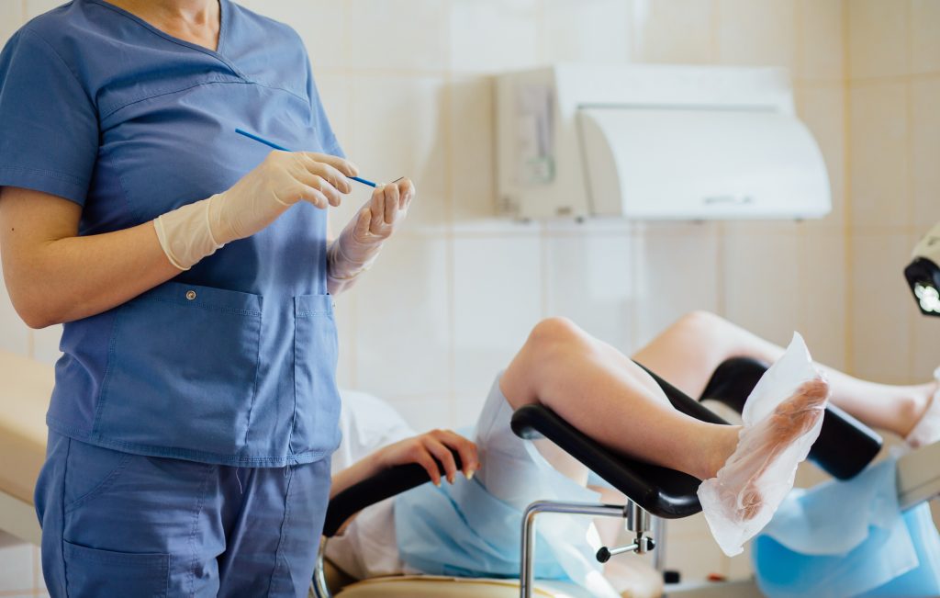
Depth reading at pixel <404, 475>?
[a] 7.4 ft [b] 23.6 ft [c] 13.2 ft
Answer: [a]
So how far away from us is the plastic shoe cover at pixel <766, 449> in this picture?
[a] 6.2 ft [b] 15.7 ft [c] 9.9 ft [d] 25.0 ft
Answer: [a]
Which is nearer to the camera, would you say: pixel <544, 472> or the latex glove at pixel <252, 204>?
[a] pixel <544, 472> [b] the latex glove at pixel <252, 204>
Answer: [b]
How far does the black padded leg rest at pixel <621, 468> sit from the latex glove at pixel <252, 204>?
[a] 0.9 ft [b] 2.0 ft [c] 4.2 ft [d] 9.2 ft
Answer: [b]
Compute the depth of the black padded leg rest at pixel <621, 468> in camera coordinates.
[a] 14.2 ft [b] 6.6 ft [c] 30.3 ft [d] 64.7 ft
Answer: [b]
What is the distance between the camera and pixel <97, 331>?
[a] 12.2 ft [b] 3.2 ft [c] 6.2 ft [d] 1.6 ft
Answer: [c]
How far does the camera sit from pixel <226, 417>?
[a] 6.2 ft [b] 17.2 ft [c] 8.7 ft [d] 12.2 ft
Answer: [a]
